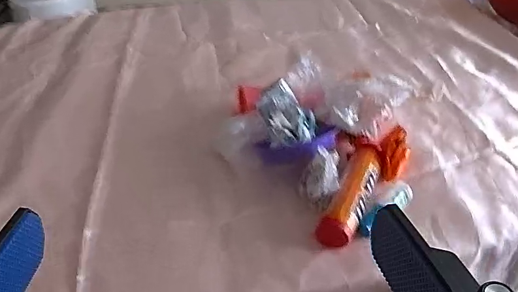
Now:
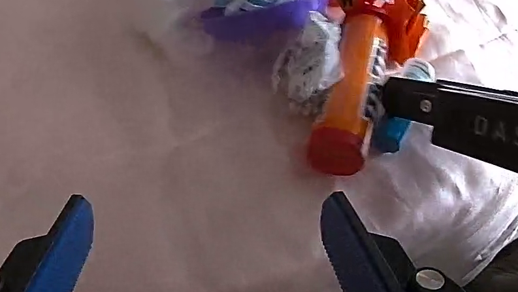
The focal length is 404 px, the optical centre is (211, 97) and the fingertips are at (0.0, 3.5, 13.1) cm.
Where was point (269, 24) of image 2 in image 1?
[296, 154]
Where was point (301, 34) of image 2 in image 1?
[313, 160]
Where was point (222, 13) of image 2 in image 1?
[268, 146]
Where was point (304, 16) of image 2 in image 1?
[315, 149]
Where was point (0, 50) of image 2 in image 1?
[124, 151]
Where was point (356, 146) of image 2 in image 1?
[345, 231]
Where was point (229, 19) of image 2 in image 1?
[272, 150]
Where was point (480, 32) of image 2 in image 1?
[460, 155]
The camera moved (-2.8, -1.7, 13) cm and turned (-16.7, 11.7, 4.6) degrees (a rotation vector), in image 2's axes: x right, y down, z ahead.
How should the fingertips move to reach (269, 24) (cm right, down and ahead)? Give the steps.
Same point in image 1: (296, 154)
Lens distortion: small
Without the rotation = (296, 154) rotated by (16.7, -11.7, -4.6) degrees = (211, 32)
Shift in x = 211 − 269 = -58 px
Pixels from centre = 211 − 211 = 0 px
Depth = (focal length × move right − pixels from centre × move ahead) / shift = (404 × (-2.8) − 0 × 13) / (-58) = (-1131.2 − 0) / (-58) = -1131.2 / (-58) = 19.5 cm
Right of the camera = (x − centre x) × depth / focal length = (269 − 211) × 19.5 / 404 = 2.8 cm
Down from the camera = (y − centre y) × depth / focal length = (24 − 97) × 19.5 / 404 = -3.5 cm
Offset = (right, down, depth) − fingertips = (2.8, -3.5, 19.5) − (0.0, 3.5, 13.1) = (2.8, -7.0, 6.4) cm
Is that point where the fingertips would close? no
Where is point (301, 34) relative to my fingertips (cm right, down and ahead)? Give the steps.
Same point in image 1: (313, 160)
Lens distortion: small
Without the rotation = (313, 160) rotated by (16.7, -11.7, -4.6) degrees = (228, 36)
Shift in x = 228 − 301 = -73 px
Pixels from centre = 228 − 211 = 17 px
Depth = (focal length × move right − pixels from centre × move ahead) / shift = (404 × (-2.8) − 17 × 13) / (-73) = (-1131.2 − 221) / (-73) = -1352.2 / (-73) = 18.5 cm
Right of the camera = (x − centre x) × depth / focal length = (301 − 211) × 18.5 / 404 = 4.1 cm
Down from the camera = (y − centre y) × depth / focal length = (34 − 97) × 18.5 / 404 = -2.9 cm
Offset = (right, down, depth) − fingertips = (4.1, -2.9, 18.5) − (0.0, 3.5, 13.1) = (4.1, -6.4, 5.4) cm
Is that point where the fingertips would close? no
